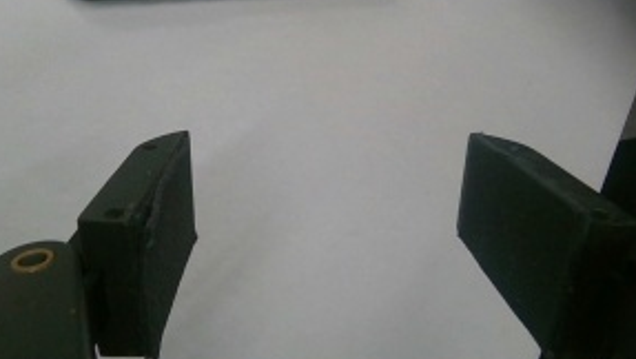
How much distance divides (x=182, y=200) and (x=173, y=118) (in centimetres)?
8.9

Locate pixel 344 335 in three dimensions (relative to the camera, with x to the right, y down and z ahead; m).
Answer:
(0.009, 0.052, 0.164)

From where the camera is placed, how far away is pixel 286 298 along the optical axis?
0.162 metres

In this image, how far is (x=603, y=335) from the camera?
0.256 feet

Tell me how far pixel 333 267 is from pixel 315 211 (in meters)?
0.021

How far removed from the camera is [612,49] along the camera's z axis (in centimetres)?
32.6

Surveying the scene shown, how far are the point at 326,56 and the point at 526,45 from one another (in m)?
0.138

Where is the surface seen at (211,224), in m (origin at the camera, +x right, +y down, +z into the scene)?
(-0.036, 0.015, 0.162)

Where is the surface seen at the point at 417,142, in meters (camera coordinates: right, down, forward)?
(0.044, -0.016, 0.219)

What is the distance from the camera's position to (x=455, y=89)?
24.5 centimetres

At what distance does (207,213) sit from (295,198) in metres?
0.034

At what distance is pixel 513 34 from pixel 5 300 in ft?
0.969

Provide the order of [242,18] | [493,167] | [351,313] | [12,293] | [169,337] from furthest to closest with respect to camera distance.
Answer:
[242,18]
[351,313]
[169,337]
[493,167]
[12,293]

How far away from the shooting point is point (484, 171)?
99mm

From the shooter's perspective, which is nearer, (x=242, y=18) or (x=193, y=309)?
(x=193, y=309)

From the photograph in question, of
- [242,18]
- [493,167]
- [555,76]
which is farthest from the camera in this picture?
[555,76]

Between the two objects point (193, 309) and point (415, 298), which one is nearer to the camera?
point (193, 309)

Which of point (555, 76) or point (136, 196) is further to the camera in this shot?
point (555, 76)

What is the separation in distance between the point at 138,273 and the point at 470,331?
15.0 centimetres

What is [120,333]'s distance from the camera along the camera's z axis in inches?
2.83

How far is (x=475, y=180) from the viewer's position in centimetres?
10.2

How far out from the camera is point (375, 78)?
8.90 inches

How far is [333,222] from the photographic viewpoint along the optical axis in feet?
0.599
